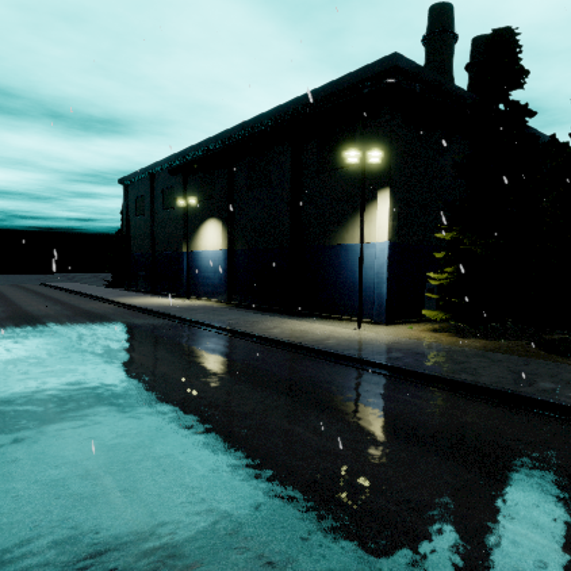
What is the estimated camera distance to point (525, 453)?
7.66 meters

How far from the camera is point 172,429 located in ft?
31.1

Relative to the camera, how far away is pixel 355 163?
29.0m

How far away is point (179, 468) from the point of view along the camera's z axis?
7581mm

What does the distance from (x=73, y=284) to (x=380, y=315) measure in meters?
63.3

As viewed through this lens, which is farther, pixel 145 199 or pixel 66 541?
pixel 145 199

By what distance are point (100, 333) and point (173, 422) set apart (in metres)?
15.3

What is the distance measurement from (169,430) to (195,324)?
17.8 meters

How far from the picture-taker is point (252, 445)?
8.48 metres

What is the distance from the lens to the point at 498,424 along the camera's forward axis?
9.28 m

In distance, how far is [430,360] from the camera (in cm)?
1512

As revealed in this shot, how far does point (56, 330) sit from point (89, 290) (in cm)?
3783

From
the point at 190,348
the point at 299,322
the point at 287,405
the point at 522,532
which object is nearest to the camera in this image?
the point at 522,532

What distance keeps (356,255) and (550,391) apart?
18.8 meters

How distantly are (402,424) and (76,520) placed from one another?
6411mm

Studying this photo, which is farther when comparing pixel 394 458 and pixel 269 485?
pixel 394 458

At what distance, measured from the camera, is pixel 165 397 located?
11.9 m

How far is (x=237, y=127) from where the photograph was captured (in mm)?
39511

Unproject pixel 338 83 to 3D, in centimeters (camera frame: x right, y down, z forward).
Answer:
(368, -1311, 2885)

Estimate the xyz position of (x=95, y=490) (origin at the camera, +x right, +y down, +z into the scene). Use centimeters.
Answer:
(-288, 319, 694)

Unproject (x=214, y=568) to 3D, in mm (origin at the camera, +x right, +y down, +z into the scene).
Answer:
(-792, 3280, 4952)

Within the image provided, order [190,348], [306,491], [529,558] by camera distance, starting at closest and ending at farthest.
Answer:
[529,558], [306,491], [190,348]
